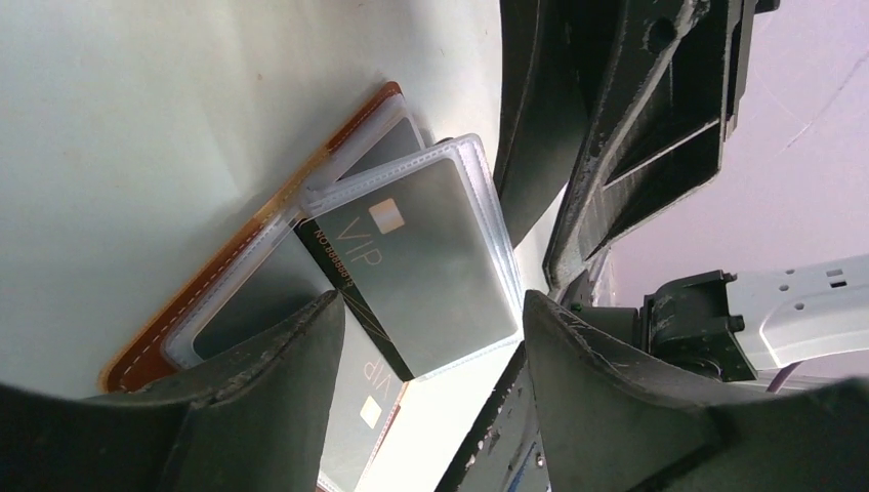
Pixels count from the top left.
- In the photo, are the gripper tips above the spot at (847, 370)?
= yes
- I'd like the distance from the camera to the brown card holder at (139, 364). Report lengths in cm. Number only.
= 10.4
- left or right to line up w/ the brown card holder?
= left
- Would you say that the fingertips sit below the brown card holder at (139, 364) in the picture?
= no
